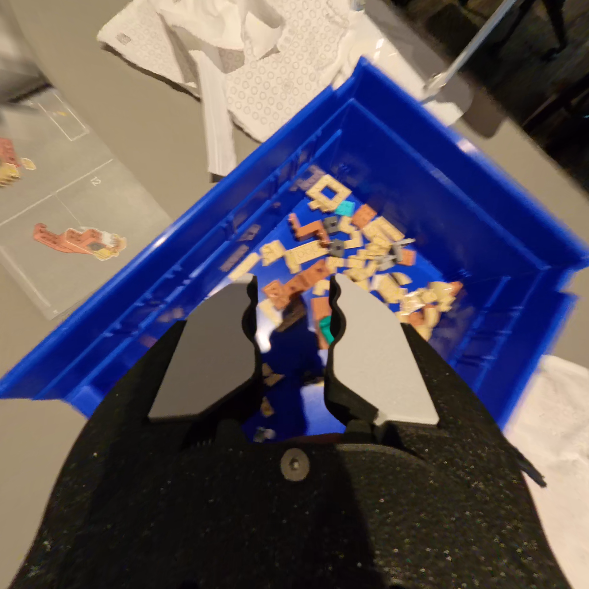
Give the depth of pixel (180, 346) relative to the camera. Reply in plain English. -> 0.081 m from the camera.
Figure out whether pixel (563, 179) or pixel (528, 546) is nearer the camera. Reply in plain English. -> Pretty sure it's pixel (528, 546).
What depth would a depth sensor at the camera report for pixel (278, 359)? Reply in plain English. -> Somewhere near 0.225 m.
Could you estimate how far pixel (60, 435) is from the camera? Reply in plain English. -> About 0.195 m from the camera.
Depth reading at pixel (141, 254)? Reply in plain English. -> It's 0.127 m away.
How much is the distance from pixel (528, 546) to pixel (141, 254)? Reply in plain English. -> I get 0.160 m.
